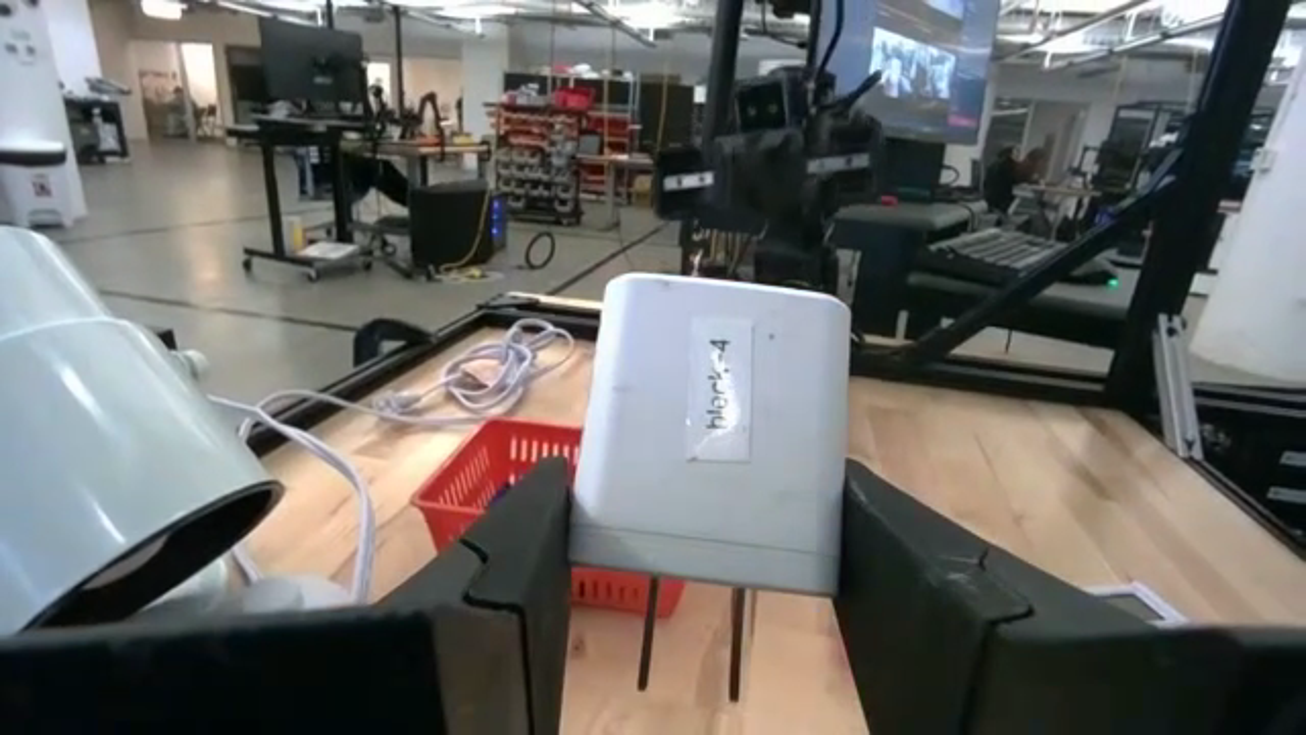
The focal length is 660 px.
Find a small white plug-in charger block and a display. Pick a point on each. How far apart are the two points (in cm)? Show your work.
Small white plug-in charger block: at (715, 446), depth ~ 9.0 cm
Display: at (909, 39), depth ~ 112.4 cm
Gap in the image plane ~ 71.8 cm
Depth gap = 112.4 - 9.0 = 103.4 cm
Straight-line distance = sqrt(gap in the image plane**2 + depth gap**2) = sqrt(71.8**2 + 103.4**2) = 125.9 cm
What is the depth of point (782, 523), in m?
0.09
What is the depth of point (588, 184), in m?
5.24
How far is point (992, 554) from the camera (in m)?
0.07
